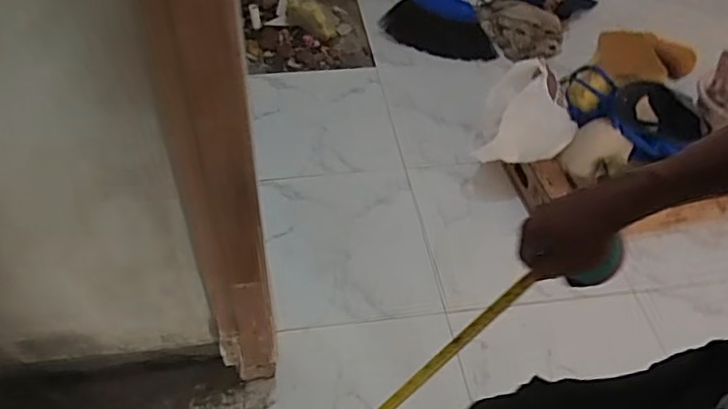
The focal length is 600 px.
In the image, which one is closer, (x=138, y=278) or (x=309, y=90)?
(x=138, y=278)

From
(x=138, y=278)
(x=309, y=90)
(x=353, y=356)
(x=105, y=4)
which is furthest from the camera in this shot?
(x=309, y=90)

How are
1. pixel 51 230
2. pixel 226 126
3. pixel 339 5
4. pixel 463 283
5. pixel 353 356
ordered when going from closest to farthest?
pixel 226 126 → pixel 51 230 → pixel 353 356 → pixel 463 283 → pixel 339 5

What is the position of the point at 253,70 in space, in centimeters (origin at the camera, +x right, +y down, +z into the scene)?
(-36.4, -43.9, 196.6)

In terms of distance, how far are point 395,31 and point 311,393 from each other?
1231 millimetres

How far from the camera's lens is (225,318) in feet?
3.50

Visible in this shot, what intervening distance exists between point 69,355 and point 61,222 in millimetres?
419

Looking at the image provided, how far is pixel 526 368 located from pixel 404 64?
1.04m

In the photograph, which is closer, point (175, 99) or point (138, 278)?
point (175, 99)

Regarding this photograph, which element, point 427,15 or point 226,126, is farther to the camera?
point 427,15

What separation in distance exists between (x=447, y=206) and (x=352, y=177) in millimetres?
279

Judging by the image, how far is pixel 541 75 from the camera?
1.52 metres

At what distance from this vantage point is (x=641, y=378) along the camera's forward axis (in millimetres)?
569

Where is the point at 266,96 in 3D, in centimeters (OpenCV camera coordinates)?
(-30.3, -33.5, 186.7)

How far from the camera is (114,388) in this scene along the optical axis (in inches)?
49.28

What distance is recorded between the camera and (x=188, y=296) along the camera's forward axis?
111.5cm

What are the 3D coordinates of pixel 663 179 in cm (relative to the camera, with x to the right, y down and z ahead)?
(24.2, -2.0, 49.1)

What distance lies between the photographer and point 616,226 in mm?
528

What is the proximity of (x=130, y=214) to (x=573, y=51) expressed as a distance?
1.73 metres

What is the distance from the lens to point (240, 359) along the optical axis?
46.93 inches

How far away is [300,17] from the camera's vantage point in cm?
204.0

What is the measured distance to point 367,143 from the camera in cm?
177.0

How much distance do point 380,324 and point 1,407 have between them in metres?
0.82
